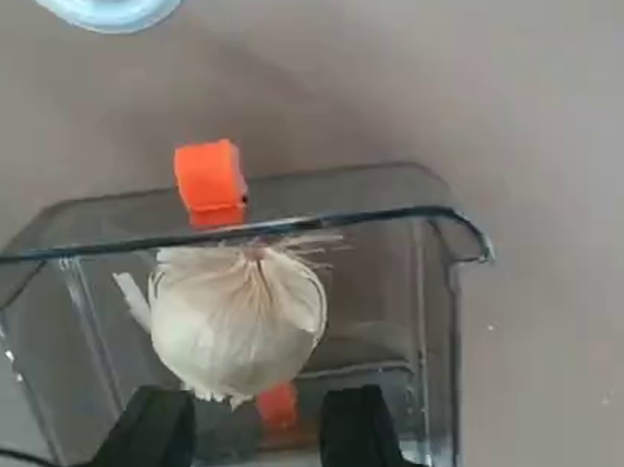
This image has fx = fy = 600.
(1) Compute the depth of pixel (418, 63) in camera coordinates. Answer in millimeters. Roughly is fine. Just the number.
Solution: 214
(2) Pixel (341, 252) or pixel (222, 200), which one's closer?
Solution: pixel (222, 200)
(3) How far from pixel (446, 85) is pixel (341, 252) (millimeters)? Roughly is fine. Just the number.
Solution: 78
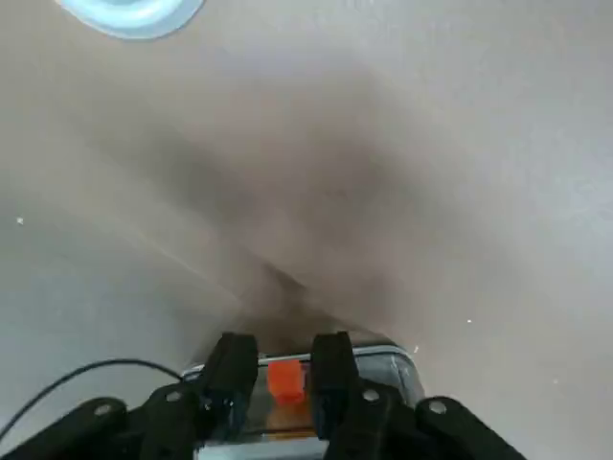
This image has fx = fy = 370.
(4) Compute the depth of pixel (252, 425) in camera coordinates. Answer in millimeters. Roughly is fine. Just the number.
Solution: 166
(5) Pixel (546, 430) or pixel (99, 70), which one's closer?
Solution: pixel (99, 70)
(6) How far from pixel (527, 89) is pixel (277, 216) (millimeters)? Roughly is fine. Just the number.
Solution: 112
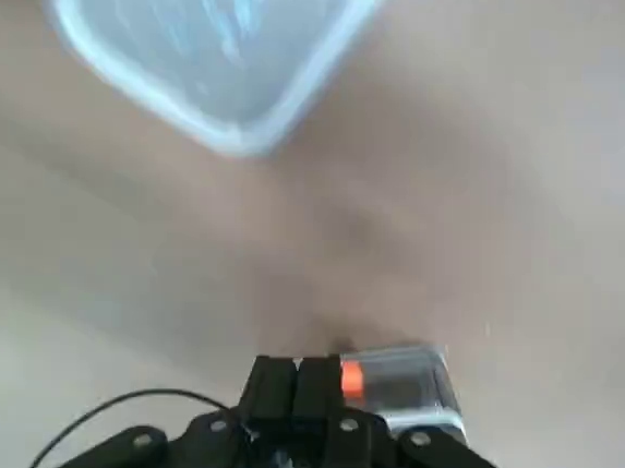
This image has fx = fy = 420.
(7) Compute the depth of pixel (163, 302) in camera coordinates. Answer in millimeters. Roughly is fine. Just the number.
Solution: 277
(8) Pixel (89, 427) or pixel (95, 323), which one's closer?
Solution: pixel (95, 323)
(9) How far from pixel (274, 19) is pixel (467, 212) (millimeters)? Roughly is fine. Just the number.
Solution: 139
